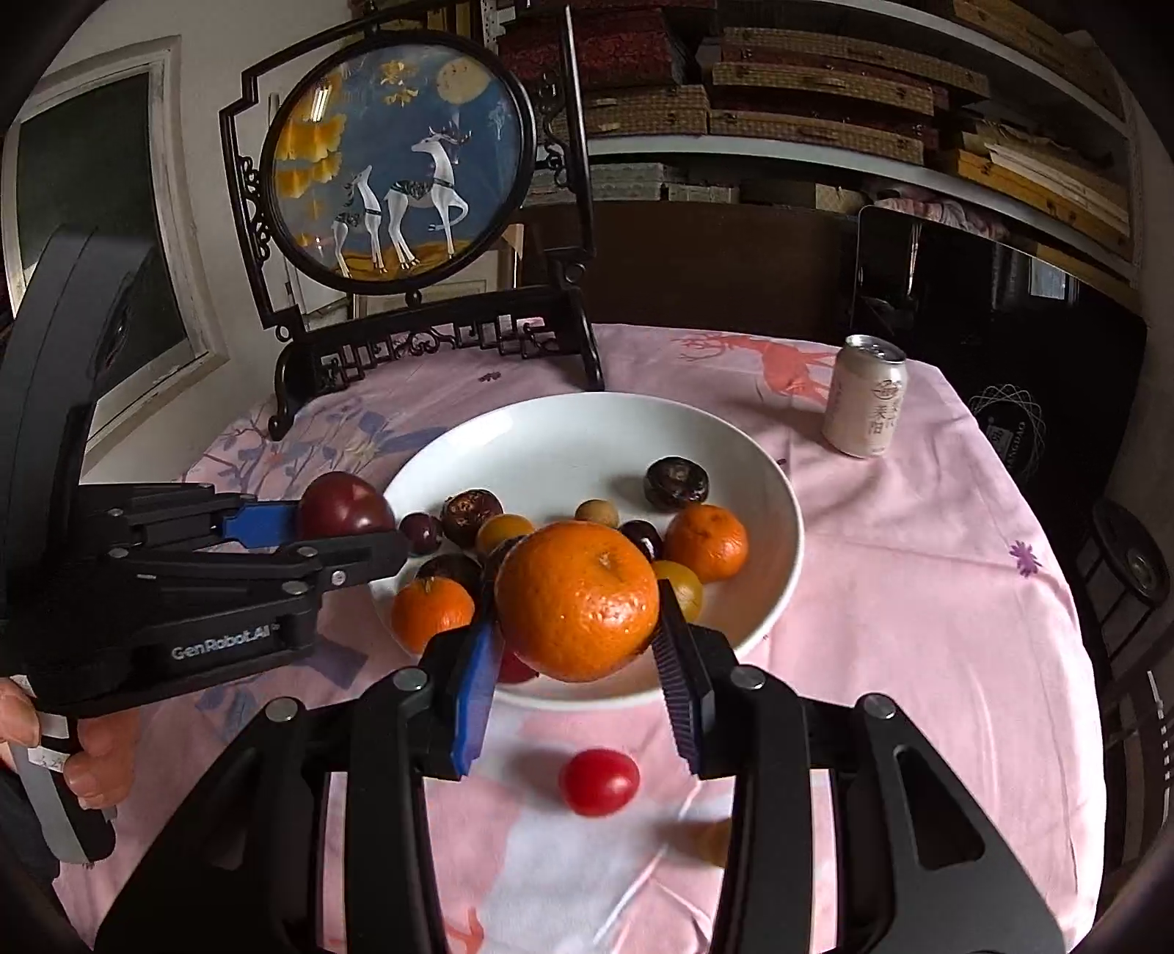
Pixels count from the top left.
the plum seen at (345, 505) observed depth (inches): 5.9
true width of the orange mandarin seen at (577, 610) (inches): 1.5
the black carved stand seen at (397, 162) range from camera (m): 0.350
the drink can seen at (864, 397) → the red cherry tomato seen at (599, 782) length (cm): 31.4
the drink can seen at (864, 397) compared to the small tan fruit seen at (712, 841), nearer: small tan fruit
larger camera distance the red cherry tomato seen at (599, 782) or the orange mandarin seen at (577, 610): red cherry tomato
